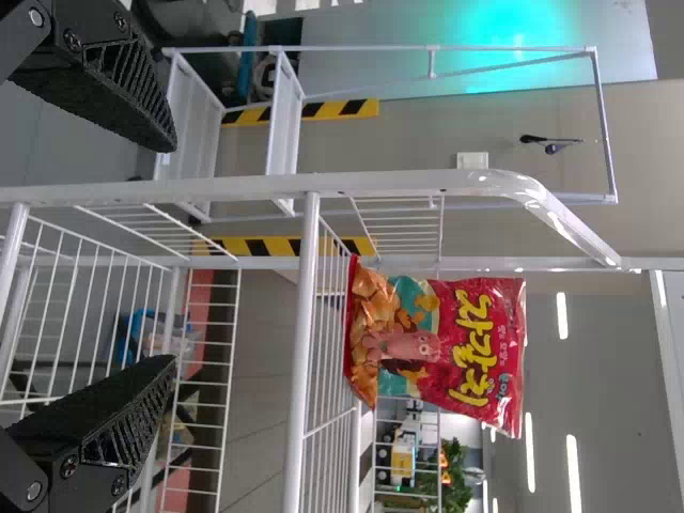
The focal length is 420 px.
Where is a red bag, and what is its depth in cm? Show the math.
Location: (438, 342)
Endpoints: (347, 336), (522, 358)
Apparent size = √((522 - 347)² + (358 - 336)²) = 176 px
Physical size ≈ 19.9 cm
Depth = focal length · physical size / apparent size = 420 · 19.9 / 176 = 47.5 cm
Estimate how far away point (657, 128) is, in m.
1.53
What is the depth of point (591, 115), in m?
1.58
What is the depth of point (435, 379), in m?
0.47
